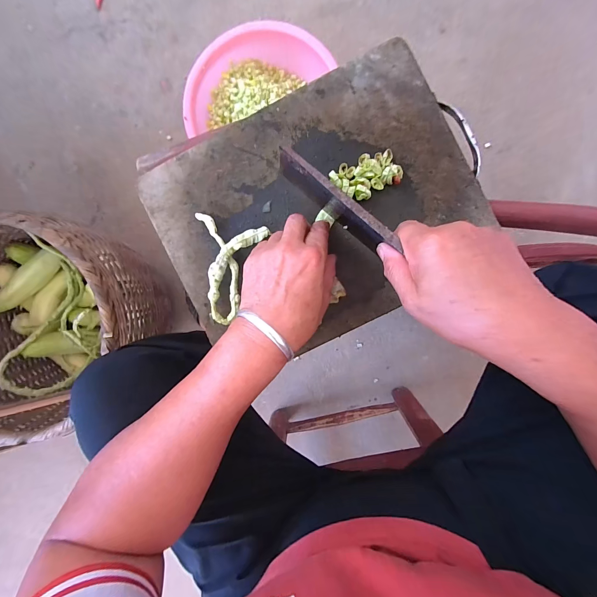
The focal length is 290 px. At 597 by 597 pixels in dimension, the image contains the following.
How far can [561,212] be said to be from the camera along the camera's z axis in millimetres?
364

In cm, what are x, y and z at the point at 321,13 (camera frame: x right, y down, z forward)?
(5.4, -68.1, 66.7)

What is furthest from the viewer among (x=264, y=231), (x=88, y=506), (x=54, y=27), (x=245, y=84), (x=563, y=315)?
(x=54, y=27)

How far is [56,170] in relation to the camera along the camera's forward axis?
2.336ft

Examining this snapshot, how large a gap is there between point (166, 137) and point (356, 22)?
0.536 metres

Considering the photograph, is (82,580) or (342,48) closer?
(82,580)

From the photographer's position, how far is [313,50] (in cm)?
58.1

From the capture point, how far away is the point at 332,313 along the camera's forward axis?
340 mm

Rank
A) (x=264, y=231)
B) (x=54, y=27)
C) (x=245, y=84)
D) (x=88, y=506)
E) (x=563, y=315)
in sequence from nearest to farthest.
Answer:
(x=563, y=315), (x=88, y=506), (x=264, y=231), (x=245, y=84), (x=54, y=27)

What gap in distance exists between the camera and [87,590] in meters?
0.187

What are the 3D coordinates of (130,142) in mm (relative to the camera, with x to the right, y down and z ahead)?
(-435, -403, 716)

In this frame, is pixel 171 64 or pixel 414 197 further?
pixel 171 64

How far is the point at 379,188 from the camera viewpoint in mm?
325

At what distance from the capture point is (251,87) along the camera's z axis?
0.618 metres

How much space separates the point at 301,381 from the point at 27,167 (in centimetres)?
90.1

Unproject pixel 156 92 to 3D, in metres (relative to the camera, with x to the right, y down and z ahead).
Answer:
(-0.358, -0.517, 0.693)

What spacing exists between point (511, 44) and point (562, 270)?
2.201 feet

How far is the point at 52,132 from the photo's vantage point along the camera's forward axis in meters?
0.708

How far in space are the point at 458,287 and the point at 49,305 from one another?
0.761 meters

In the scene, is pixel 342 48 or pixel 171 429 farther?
pixel 342 48

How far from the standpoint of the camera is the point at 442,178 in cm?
32.7

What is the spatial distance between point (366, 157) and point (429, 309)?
0.680 feet

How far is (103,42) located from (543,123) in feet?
3.525
